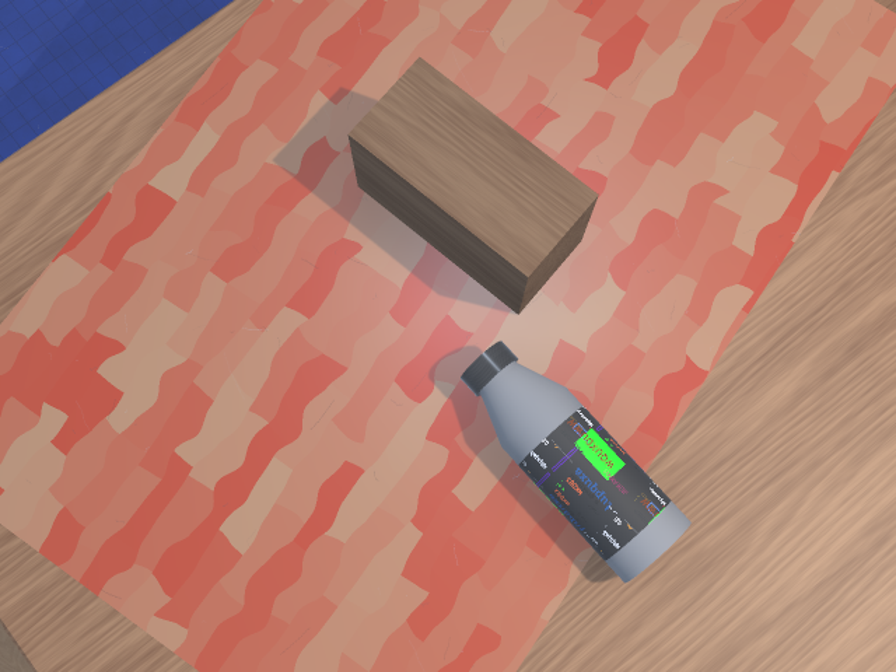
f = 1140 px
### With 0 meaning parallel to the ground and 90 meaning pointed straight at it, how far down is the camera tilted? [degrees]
76 degrees

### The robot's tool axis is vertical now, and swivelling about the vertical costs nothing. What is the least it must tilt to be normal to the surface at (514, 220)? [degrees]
0 degrees

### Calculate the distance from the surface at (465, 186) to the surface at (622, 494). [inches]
6.9 in

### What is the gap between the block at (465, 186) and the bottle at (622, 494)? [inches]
0.9 in

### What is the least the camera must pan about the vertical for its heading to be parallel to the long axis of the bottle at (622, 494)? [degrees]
43 degrees

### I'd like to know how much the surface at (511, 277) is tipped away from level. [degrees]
90 degrees

